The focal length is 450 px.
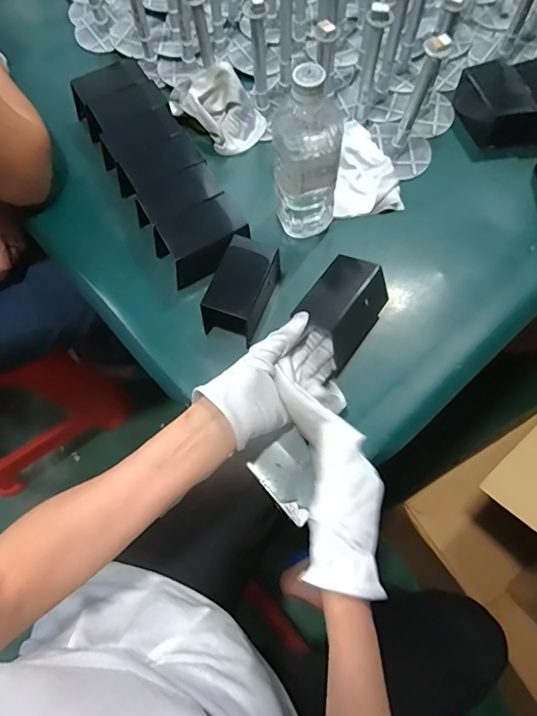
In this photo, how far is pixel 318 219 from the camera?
54.6 cm

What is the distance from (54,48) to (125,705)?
890mm

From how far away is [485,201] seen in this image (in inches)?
22.97

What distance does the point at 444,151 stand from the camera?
2.009 feet

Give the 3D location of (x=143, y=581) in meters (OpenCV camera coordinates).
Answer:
(-0.139, 0.248, 0.500)

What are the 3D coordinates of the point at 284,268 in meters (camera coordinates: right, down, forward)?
(0.020, -0.109, 0.550)

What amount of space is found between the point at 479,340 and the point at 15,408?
1.26 metres

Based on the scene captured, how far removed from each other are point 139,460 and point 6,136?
386mm

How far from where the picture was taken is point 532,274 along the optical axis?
544 millimetres

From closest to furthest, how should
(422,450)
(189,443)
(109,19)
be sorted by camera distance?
(189,443)
(109,19)
(422,450)

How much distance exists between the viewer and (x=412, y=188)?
590 mm

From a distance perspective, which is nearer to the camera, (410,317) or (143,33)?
(410,317)

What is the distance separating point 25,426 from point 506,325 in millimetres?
1261

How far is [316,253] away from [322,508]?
1.046 feet

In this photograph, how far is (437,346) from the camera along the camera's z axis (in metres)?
0.52

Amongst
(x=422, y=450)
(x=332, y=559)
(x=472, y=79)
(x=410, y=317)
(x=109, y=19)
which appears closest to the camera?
(x=332, y=559)

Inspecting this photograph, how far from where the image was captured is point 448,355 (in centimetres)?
51.6

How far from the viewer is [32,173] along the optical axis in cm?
55.1

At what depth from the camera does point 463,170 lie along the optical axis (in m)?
0.60

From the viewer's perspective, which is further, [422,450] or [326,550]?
[422,450]

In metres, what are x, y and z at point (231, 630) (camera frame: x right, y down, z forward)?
(-0.039, 0.283, 0.468)

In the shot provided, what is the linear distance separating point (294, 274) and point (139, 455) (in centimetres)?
28.0
